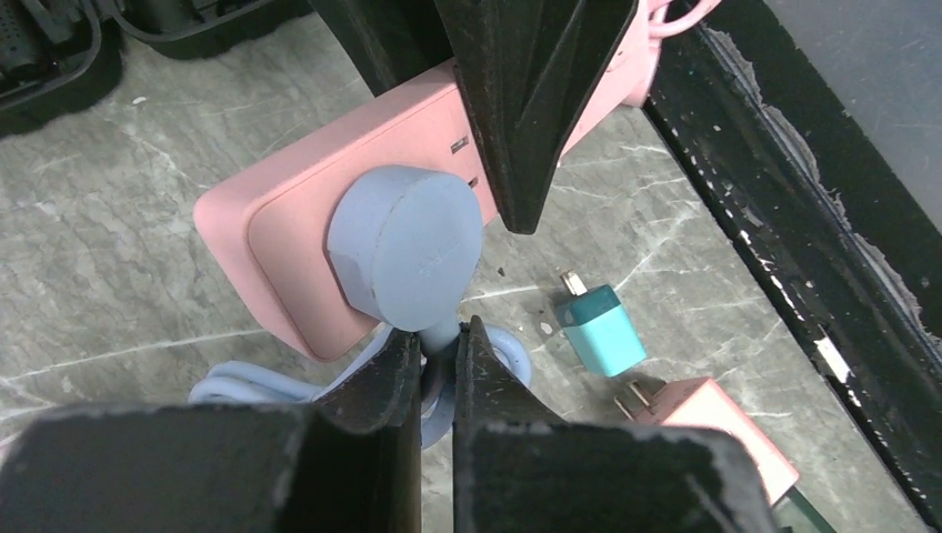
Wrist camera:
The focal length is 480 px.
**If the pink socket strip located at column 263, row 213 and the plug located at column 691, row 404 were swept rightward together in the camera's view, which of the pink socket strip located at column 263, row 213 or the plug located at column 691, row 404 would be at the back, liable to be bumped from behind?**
The pink socket strip.

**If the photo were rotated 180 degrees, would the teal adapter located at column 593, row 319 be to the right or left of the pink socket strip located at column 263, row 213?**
Left.

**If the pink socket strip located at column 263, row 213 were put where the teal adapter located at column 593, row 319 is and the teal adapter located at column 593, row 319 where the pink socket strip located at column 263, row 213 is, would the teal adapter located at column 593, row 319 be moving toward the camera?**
Yes.

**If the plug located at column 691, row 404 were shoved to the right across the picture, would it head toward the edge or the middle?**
The edge.

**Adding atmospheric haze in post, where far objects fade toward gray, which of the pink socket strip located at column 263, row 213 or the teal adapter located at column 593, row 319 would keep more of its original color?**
The pink socket strip.

